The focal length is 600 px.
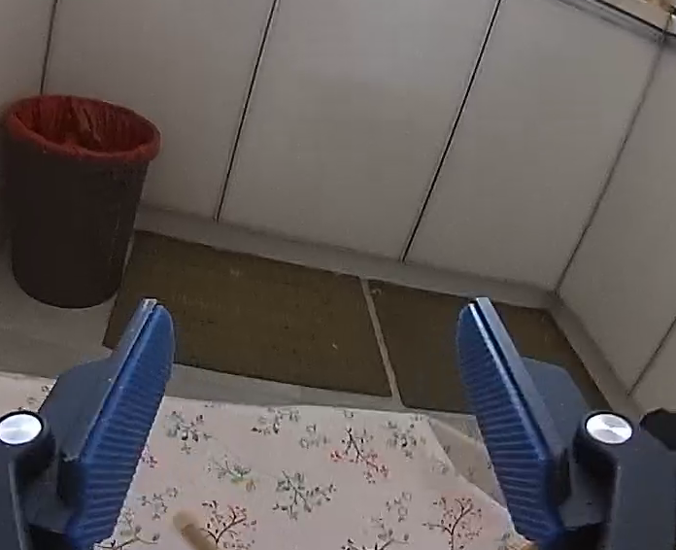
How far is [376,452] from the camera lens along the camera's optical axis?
1.757 feet

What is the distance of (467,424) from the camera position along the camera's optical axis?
103.2 centimetres

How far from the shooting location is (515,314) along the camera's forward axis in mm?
1386

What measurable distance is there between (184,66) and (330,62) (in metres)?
0.270

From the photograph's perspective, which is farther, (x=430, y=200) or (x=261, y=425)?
(x=430, y=200)

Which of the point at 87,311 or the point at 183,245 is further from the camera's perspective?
the point at 183,245

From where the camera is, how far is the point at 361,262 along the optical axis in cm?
130.2

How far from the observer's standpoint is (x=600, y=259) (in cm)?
123.7

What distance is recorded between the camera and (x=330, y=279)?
51.16 inches

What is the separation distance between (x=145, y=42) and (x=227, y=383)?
0.613 metres

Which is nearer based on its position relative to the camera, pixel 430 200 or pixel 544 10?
pixel 544 10

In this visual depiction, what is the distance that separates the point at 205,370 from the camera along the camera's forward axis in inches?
37.10

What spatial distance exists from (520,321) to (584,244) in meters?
0.232

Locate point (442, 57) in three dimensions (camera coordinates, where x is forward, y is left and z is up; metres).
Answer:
(1.056, -0.198, 0.400)

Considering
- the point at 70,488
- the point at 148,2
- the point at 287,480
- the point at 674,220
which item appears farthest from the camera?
the point at 674,220

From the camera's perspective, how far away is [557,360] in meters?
1.272

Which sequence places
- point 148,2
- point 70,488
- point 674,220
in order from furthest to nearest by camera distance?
point 674,220, point 148,2, point 70,488

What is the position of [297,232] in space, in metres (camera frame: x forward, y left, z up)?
(1.234, 0.083, 0.087)

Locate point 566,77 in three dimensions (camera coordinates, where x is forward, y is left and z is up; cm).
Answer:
(109.9, -46.6, 38.3)

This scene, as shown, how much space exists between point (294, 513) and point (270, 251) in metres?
0.850

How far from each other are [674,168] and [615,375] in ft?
1.426

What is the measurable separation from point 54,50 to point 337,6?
535mm

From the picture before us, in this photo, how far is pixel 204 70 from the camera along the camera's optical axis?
1.022 metres
